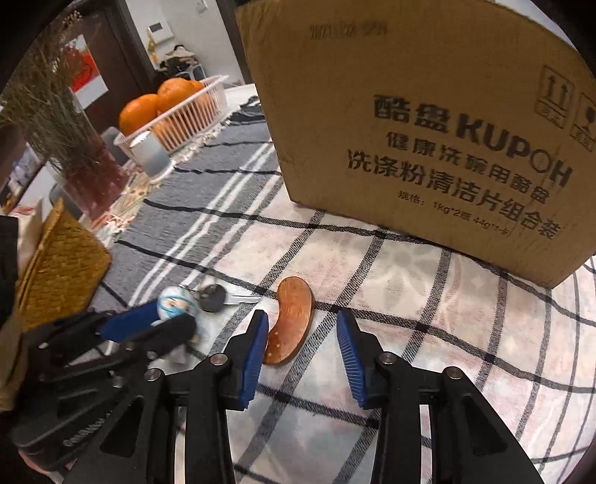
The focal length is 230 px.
(1) What's the distance from my viewpoint to the point at <271, 407>?
Solution: 0.108 meters
(2) How far back from the lens is the point at <444, 116>?
Solution: 0.067 meters
(3) Estimate the distance that separates the point at <292, 326> and the point at <281, 146>.
Solution: 0.106 meters
(4) closer one? the point at <319, 90> / the point at <292, 326>
Solution: the point at <319, 90>
(5) Which is further off, the point at <281, 146> or the point at <254, 231>?
Solution: the point at <254, 231>
(6) Is the point at <151, 271> less than 0.3 meters out from the lens?
Solution: yep
